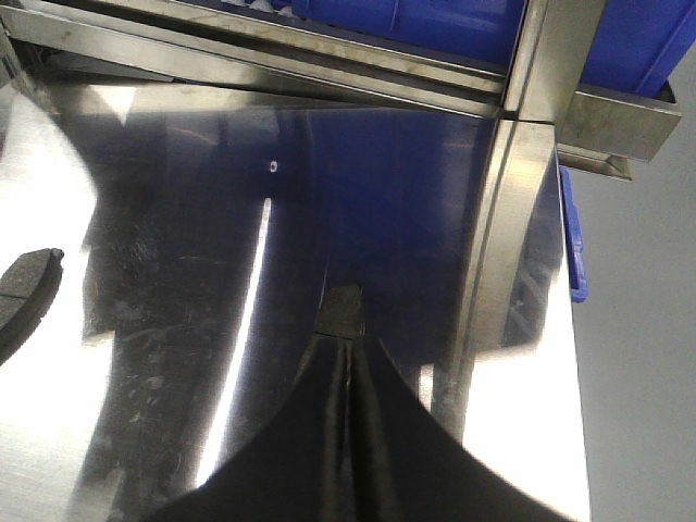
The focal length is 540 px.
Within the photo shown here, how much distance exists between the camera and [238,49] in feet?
1.998

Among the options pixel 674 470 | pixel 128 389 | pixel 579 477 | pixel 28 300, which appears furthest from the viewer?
pixel 674 470

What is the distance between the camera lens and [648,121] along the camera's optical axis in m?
0.604

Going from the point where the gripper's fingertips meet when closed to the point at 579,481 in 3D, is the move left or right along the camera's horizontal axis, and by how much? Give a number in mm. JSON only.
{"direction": "right", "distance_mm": 138}

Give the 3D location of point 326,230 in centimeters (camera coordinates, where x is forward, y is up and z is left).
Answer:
(46.4, 1.1, 1.8)

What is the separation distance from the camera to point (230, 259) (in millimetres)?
437

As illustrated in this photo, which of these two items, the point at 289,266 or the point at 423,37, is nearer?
the point at 289,266

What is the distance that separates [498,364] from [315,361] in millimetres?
301

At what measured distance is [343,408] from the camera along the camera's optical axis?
0.098 meters

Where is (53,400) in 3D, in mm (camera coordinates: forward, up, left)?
(350, -101, 188)

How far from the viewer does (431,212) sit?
0.482 metres

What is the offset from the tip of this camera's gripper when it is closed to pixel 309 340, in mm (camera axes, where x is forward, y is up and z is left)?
(259, -39, 27)

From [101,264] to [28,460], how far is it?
15.5 cm

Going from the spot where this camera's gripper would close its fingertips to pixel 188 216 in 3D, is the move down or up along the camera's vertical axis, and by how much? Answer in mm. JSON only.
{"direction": "up", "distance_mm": 52}

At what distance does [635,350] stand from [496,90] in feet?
2.926

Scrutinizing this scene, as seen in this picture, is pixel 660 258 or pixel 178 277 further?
pixel 660 258

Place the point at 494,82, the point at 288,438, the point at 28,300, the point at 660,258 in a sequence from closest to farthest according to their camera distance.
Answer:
the point at 288,438
the point at 28,300
the point at 494,82
the point at 660,258

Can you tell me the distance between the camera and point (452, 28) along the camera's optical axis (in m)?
0.613

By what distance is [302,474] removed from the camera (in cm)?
6.8

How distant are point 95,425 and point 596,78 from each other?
60.5 cm

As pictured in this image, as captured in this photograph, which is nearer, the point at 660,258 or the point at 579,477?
the point at 579,477

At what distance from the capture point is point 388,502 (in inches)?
2.41

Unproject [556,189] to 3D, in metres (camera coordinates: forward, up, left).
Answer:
(0.503, 0.049, -0.193)

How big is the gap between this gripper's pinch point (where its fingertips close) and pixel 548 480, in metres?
0.263

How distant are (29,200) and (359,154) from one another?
0.301 m

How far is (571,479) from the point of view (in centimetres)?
32.7

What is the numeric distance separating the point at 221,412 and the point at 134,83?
42.6 centimetres
